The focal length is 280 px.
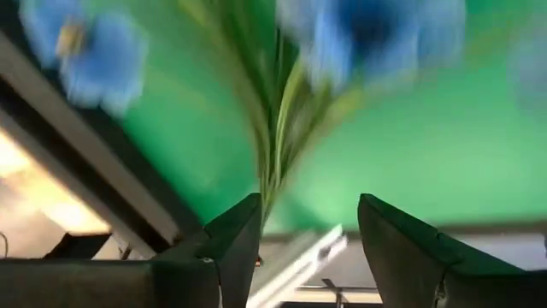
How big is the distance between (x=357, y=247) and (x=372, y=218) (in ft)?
0.433

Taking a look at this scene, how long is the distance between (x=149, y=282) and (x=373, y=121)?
0.401 feet

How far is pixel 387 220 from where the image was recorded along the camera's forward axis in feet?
0.261

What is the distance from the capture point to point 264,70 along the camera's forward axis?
0.136 meters

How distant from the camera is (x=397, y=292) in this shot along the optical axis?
7.6 centimetres

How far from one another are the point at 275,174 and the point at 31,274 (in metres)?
0.126

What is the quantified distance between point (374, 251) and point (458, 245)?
2.8 cm

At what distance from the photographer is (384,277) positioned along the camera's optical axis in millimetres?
83

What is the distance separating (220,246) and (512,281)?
5.7cm

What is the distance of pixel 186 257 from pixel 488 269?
0.199 ft

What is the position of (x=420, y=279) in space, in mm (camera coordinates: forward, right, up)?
(65, 34, -29)

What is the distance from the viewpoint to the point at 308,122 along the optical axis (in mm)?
145

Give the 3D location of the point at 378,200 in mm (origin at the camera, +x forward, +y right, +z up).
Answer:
(94, 35, -15)

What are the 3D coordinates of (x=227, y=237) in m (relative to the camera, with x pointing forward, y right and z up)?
(0.071, -0.012, -0.021)

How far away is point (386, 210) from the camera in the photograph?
8.7cm

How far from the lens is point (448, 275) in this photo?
5.6cm

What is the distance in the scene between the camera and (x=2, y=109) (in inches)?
6.62

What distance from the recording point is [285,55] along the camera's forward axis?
12.9cm
